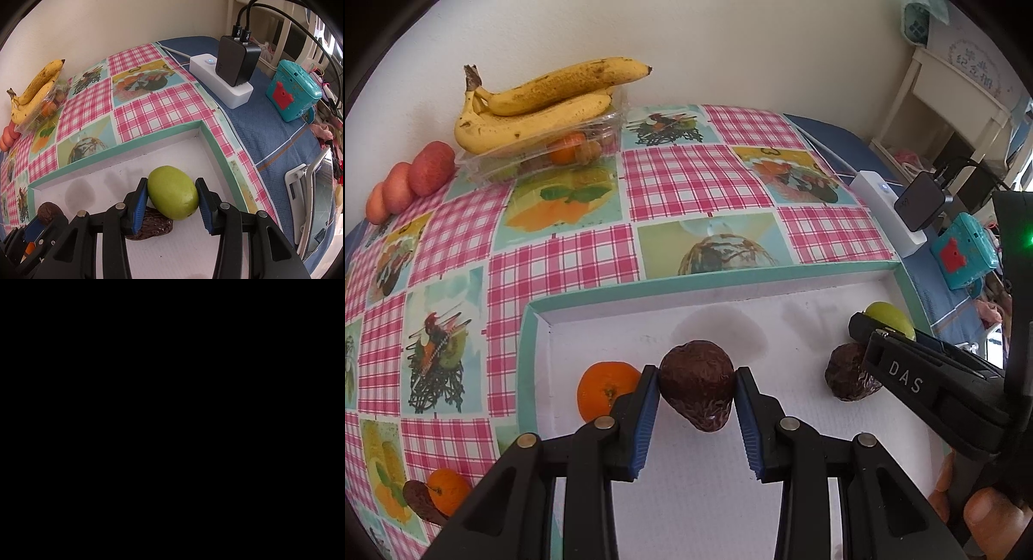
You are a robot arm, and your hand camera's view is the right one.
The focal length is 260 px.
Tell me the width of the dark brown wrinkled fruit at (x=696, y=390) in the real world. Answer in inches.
Around 1.4 in, I'd say.

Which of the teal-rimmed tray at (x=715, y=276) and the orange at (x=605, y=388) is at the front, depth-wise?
The orange, by the look of it.

